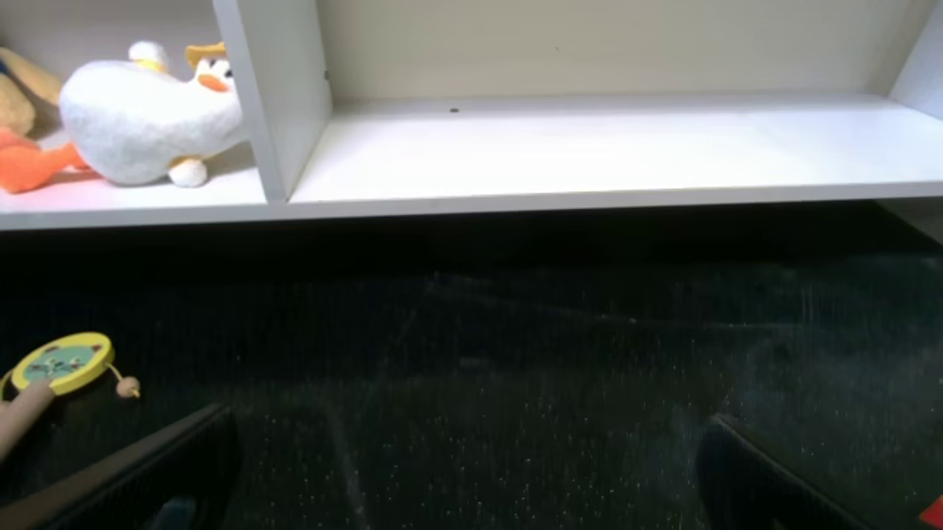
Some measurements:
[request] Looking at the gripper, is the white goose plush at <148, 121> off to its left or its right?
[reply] left
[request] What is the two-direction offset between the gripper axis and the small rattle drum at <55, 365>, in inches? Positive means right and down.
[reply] -10.0, 4.5
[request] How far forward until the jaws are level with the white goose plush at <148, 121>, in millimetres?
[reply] 215
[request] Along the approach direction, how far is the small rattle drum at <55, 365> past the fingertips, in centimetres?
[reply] 15.0
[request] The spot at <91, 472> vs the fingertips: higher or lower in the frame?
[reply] lower
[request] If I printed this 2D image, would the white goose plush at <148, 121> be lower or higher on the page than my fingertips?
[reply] higher
